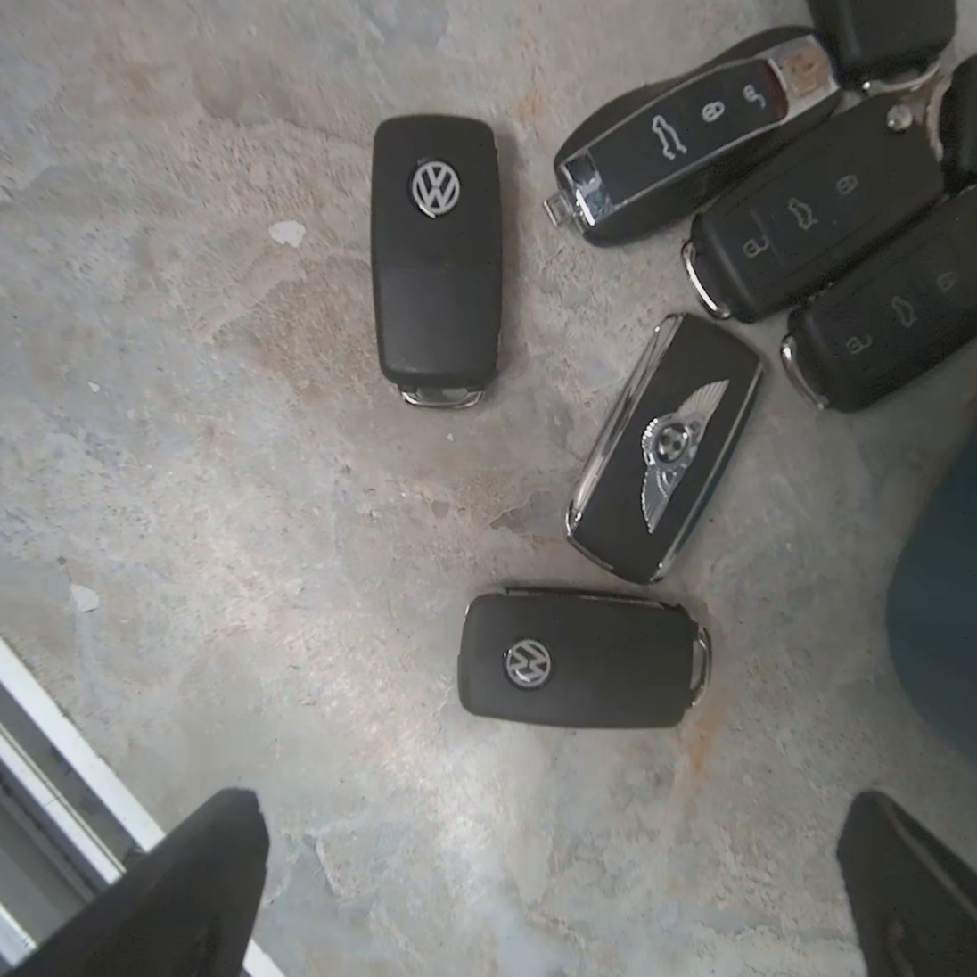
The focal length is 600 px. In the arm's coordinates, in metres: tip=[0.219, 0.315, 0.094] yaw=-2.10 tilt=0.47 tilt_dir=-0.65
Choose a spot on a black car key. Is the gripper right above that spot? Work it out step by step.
Black car key: at (680, 135)
Going straight down, the gripper lands at: (538, 666)
Gap right in the image ≈ 0.037 m
Gap up in the image ≈ 0.132 m
Image right, in the arm's axes = (cos(yaw), sin(yaw)) = (cos(-2.10), sin(-2.10)) = (-0.505, -0.863)
Image up, in the arm's axes = (-sin(yaw), cos(yaw)) = (0.863, -0.505)
Move = gap right × image right + gap up × image up = 0.037 × (-0.505, -0.863) + 0.132 × (0.863, -0.505) = (0.095, -0.099) m
Goal = tip + move = (0.219, 0.315) + (0.095, -0.099) = (0.314, 0.216) m
Distance to move = √(0.095² + (-0.099)²) = 0.137 m
Lined up (within 0.02 m)? 0.137 ≥ 0.02, so no
